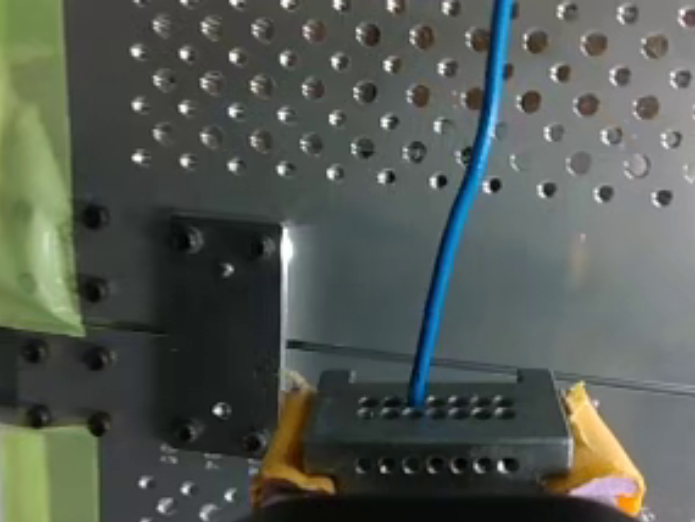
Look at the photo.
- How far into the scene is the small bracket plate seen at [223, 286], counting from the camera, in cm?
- 29.3 cm
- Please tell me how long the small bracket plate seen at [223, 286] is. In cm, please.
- 9.7 cm
